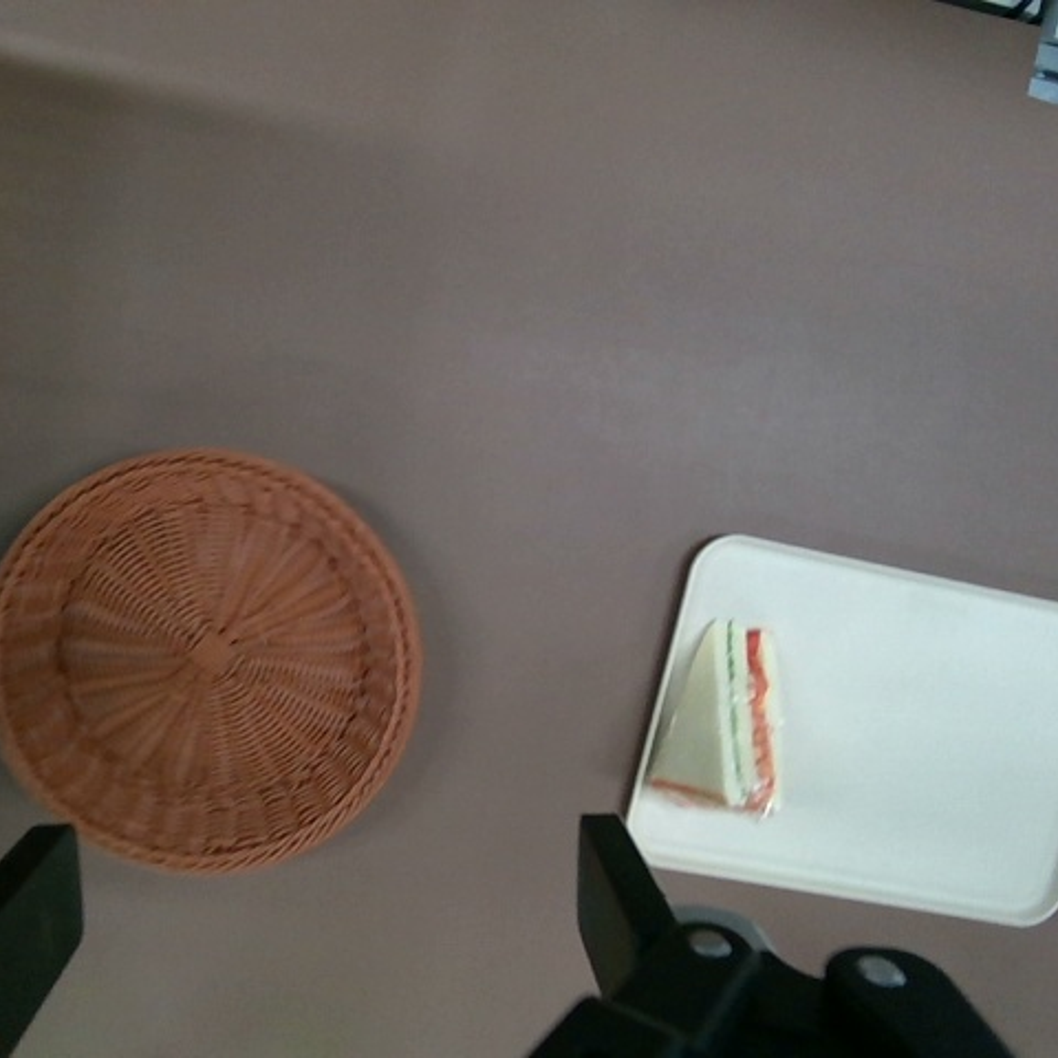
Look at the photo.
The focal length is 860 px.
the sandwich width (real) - 7.5 cm.
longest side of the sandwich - 13.5 cm.
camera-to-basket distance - 61.4 cm.
